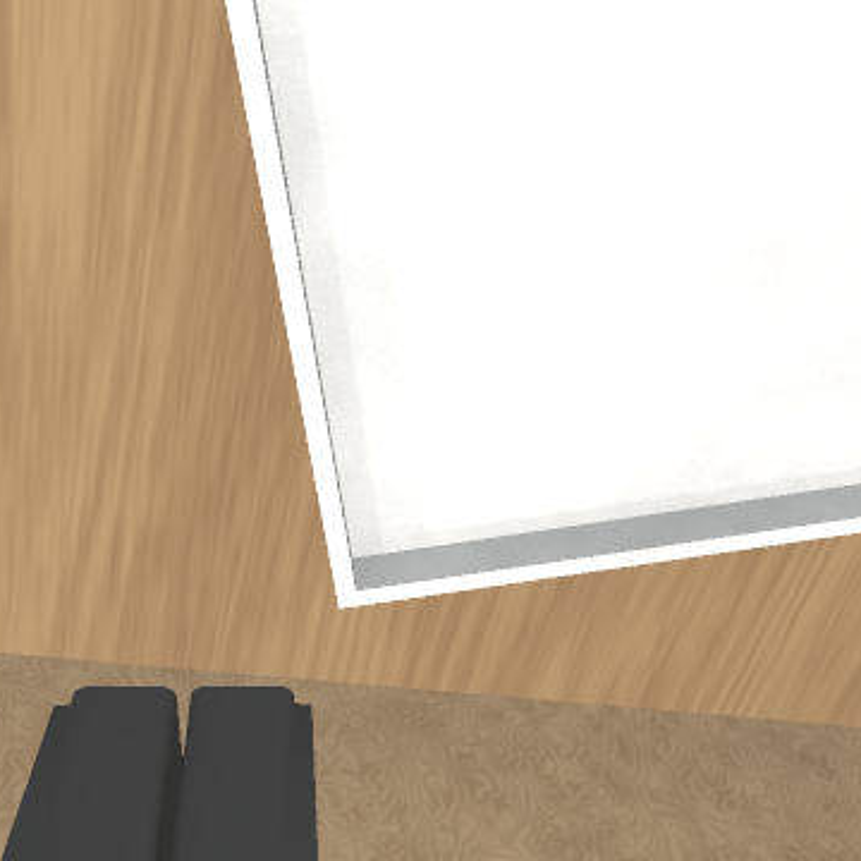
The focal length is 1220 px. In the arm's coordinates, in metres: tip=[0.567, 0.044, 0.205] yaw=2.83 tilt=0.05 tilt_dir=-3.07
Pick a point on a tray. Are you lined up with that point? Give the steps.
Tray: at (689, 271)
Spot straight below the gripper: (230, 77)
Offset right in the picture ≈ 0.094 m
Offset up in the picture ≈ -0.039 m
Picture right, in the arm's axes = (cos(yaw), sin(yaw)) = (cos(2.83), sin(2.83)) = (-0.952, 0.307)
Picture up, in the arm's axes = (-sin(yaw), cos(yaw)) = (-0.307, -0.952)
Move = offset right × picture right + offset up × picture up = 0.094 × (-0.952, 0.307) + (-0.039) × (-0.307, -0.952) = (-0.078, 0.066) m
Target = tip + move = (0.567, 0.044) + (-0.078, 0.066) = (0.489, 0.110) m
Distance to move = √((-0.078)² + 0.066²) = 0.102 m
Lined up (within 0.02 m)? 0.102 ≥ 0.02, so no
